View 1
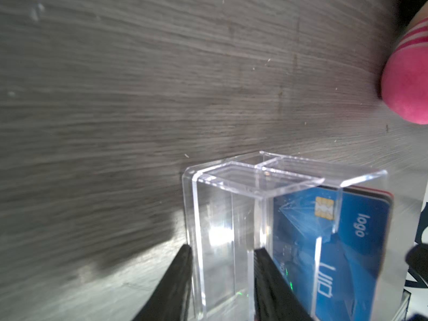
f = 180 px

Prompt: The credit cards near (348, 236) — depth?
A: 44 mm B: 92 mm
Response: B

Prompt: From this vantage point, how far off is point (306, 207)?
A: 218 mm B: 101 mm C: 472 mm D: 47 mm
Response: B

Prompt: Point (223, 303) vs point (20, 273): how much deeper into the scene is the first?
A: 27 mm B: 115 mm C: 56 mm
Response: C

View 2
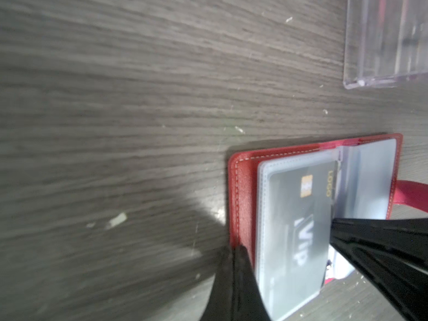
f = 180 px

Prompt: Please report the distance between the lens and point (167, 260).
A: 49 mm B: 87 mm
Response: B

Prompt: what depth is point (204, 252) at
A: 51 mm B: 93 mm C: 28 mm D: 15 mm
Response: B

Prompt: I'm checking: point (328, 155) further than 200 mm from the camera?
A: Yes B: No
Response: B

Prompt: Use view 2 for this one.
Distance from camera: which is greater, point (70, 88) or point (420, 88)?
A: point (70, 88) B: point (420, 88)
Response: B

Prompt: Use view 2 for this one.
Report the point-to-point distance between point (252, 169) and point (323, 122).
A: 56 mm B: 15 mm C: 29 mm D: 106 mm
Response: A

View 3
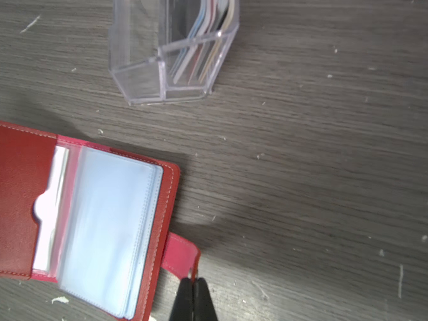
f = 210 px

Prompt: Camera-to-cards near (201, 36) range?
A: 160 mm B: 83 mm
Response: B

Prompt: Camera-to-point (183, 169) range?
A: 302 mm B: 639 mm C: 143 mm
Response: C

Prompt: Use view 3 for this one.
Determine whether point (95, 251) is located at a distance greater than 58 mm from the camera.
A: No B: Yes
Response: B

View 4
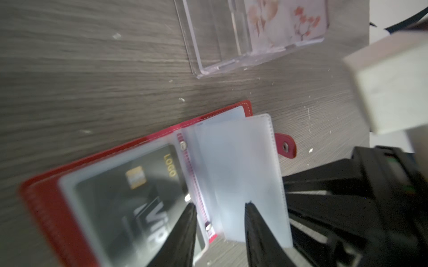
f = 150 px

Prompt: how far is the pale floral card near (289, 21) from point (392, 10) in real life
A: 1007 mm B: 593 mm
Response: B

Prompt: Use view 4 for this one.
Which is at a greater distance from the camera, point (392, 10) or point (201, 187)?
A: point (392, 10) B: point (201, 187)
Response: A

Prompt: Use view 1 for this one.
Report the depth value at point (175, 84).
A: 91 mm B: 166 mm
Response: A

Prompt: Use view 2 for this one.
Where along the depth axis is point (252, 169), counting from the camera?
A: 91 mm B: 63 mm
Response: A

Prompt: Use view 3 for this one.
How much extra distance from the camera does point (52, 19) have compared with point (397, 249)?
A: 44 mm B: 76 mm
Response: A

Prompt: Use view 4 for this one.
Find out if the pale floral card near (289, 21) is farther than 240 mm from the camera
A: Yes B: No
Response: B

